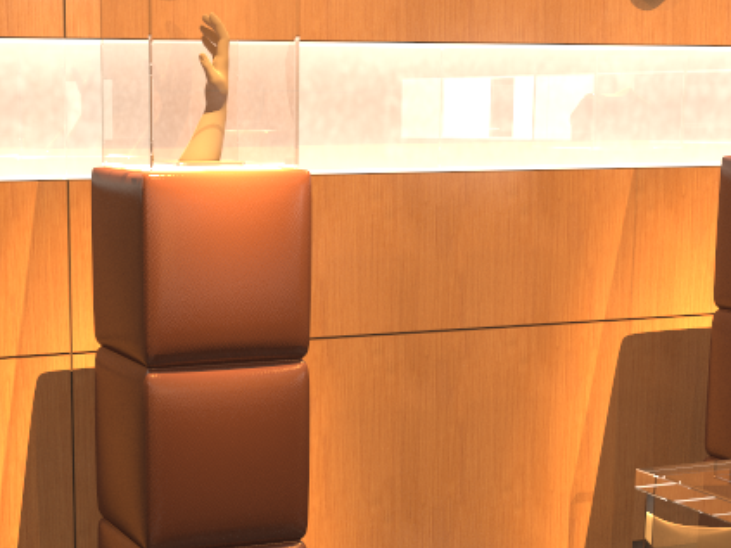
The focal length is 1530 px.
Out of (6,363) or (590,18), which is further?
(590,18)

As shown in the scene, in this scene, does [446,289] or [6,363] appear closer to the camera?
[6,363]

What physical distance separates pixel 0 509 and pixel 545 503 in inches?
75.6

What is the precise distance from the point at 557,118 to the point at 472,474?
3.97 feet

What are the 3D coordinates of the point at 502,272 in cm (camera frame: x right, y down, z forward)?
(45, 0, 516)

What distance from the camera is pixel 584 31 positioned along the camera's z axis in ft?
17.1

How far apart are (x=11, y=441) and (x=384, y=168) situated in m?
1.46

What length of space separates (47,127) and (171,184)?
0.83 m

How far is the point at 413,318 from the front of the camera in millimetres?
5030

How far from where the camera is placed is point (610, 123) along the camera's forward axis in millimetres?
5299

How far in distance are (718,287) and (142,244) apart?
7.01 feet

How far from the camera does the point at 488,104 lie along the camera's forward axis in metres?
5.08

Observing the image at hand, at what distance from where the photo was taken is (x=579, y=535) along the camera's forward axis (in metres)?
5.42

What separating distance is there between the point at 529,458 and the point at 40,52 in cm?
215

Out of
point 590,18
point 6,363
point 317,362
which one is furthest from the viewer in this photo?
point 590,18

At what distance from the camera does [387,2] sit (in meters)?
4.88

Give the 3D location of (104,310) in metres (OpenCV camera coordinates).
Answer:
(-0.69, 0.09, 4.04)

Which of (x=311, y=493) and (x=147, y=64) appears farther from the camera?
(x=311, y=493)

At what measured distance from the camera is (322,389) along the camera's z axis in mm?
4906

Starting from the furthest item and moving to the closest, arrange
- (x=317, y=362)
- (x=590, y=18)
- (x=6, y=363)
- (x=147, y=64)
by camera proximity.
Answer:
1. (x=590, y=18)
2. (x=317, y=362)
3. (x=6, y=363)
4. (x=147, y=64)

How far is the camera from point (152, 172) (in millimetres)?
3772

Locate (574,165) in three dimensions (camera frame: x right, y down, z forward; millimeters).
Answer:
(687, -356, 5252)

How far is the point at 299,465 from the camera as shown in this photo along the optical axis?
3.99 meters
